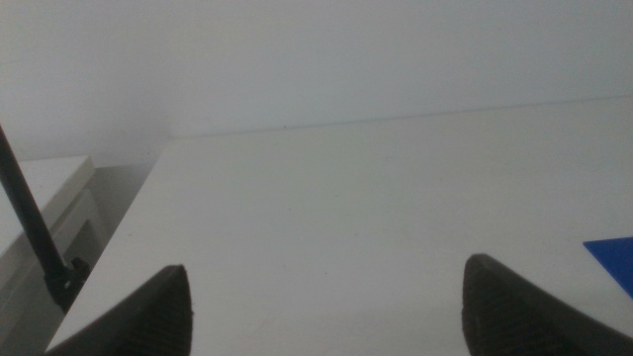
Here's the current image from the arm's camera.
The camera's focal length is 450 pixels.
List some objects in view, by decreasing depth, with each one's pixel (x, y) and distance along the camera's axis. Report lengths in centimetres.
1. white cabinet: [47, 212]; 50.5 cm
2. black metal pole: [17, 189]; 41.1 cm
3. blue flat sheet: [615, 255]; 35.1 cm

